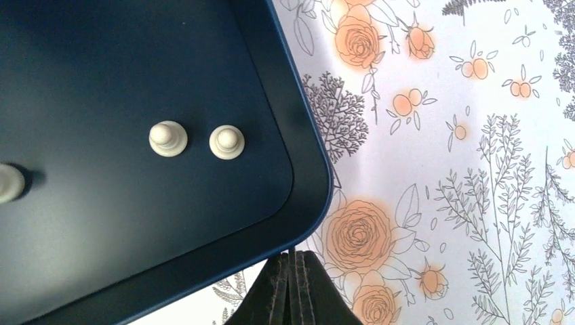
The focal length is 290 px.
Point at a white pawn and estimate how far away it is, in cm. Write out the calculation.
Pixel: (168, 135)
Opposite edges: (149, 138), (187, 138)
Span in the image = 187 - 149 = 38 px
Actual span ~ 1.5 cm
Distance from the camera = focal length * actual span / span in the image = 290 * 1.5 / 38 = 11.4 cm
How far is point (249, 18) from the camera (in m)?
0.132
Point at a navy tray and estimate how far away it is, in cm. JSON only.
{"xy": [132, 225], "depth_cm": 12.5}
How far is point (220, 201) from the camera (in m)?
0.134
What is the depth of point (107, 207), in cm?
12.3
